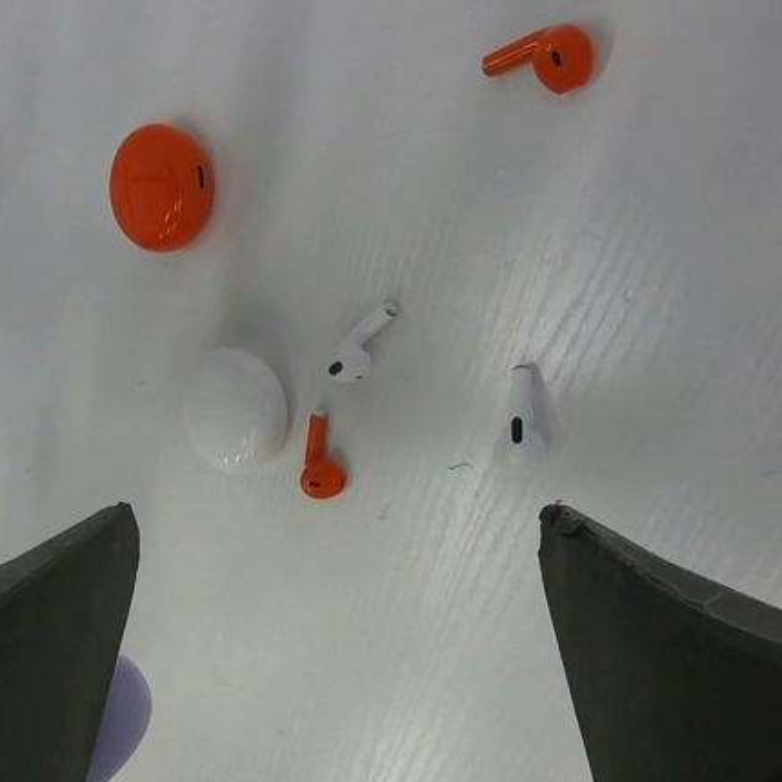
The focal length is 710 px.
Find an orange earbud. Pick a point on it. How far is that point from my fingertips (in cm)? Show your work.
Where the fingertips would meet: pixel (336, 519), depth ≈ 14.9 cm
Orange earbud: pixel (561, 53), depth ≈ 18.4 cm
Forward = object depth - fingertip depth = 18.4 - 14.9 = 3.5 cm
Right of the fingertips ≈ 5.8 cm
Down from the fingertips ≈ -11.7 cm
Total distance = sqrt(forward^2 + right^2 + down^2) = sqrt(3.5^2 + 5.8^2 + (-11.7)^2) = 13.5 cm
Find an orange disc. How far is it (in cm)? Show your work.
Position in the image: (160, 171)
Edges: (161, 124), (161, 250)
Apparent size = 250 - 124 = 126 px
Actual size ≈ 4.7 cm
Distance from the camera = focal length * actual size / apparent size = 710 * 4.7 / 126 = 26.5 cm
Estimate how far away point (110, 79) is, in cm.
30.8
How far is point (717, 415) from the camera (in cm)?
18.7
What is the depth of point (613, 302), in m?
0.20
